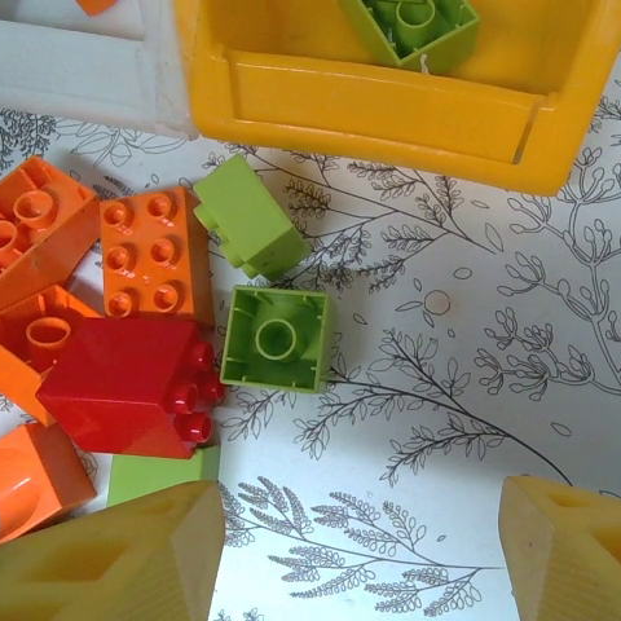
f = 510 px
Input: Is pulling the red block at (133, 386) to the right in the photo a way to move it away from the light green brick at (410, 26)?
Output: no
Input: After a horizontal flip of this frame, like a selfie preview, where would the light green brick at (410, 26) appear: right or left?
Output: left
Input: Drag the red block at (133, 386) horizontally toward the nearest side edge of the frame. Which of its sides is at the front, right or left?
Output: left
